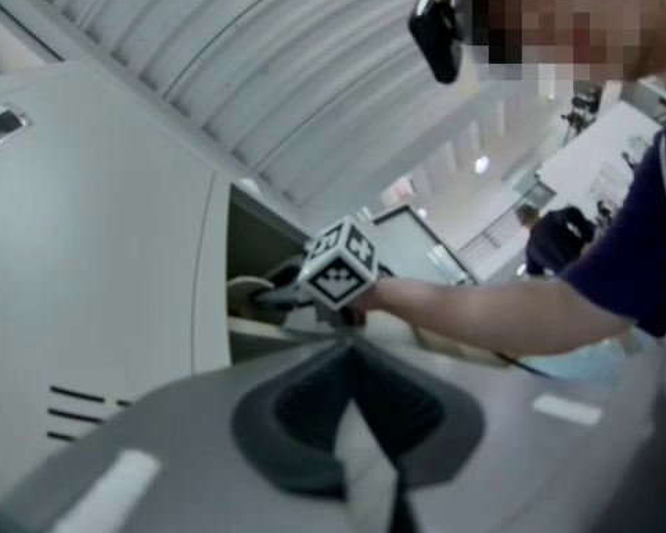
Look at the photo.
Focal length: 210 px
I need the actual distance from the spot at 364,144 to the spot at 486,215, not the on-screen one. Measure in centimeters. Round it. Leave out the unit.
580

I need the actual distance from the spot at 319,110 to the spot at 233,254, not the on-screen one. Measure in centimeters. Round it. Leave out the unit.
124

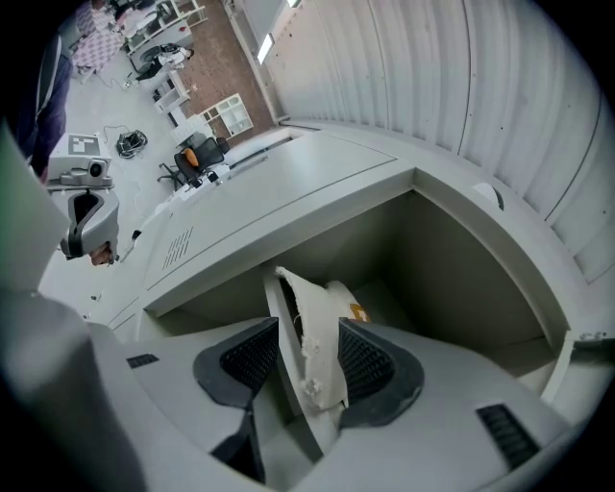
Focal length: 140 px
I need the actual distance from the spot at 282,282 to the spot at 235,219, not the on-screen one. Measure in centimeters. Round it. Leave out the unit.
10

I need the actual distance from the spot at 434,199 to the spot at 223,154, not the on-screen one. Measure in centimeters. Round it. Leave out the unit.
325

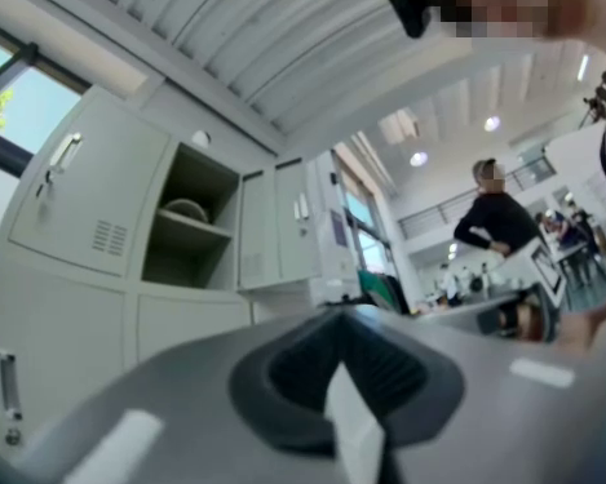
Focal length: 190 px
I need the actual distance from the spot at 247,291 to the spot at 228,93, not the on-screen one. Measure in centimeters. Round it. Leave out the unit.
154

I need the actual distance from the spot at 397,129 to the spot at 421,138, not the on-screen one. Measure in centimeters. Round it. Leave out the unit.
80

